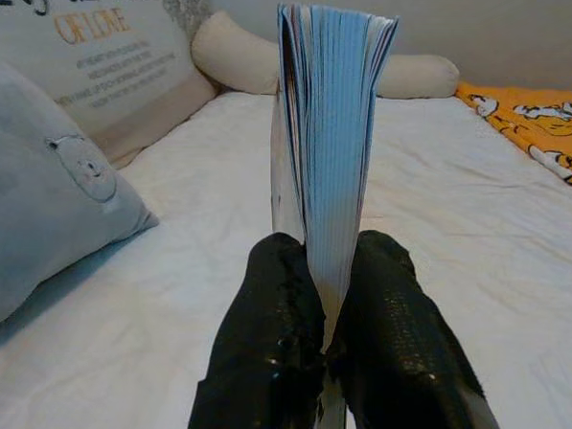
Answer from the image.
Between the spot at pixel [535, 233] and the spot at pixel [317, 221], the object deeper in the scene is the spot at pixel [535, 233].
The spot at pixel [17, 187] lies at roughly 14 inches from the camera.
The nearer to the camera, of the spot at pixel [570, 207] and the spot at pixel [12, 340], is the spot at pixel [12, 340].
The camera sees the spot at pixel [42, 231] at a depth of 14 inches.
